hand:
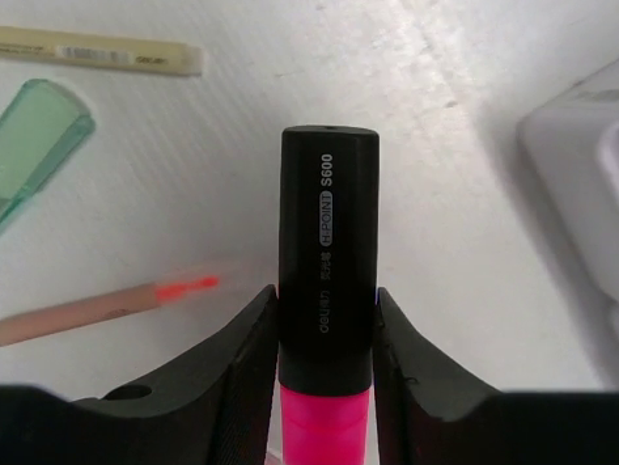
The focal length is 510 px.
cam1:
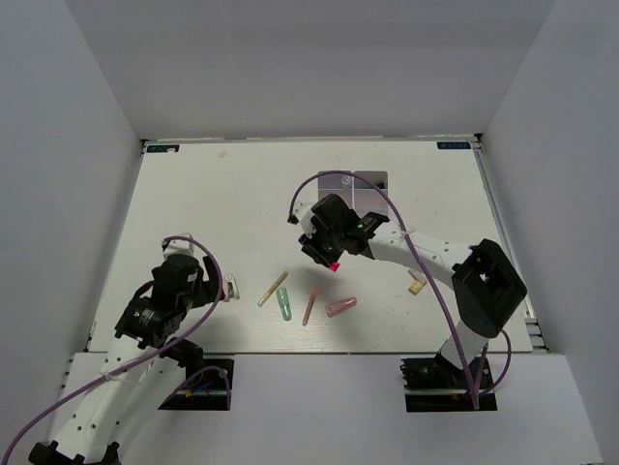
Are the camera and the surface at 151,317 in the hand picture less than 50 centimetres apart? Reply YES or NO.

YES

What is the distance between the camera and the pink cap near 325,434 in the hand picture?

13.8 centimetres

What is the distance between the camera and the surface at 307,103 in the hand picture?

21.0 centimetres

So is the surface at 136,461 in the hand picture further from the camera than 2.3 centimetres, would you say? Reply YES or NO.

YES

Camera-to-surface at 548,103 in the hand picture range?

20.0 centimetres

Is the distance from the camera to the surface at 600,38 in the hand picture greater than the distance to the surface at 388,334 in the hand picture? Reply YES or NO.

YES

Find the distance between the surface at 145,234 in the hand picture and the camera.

22.7 centimetres

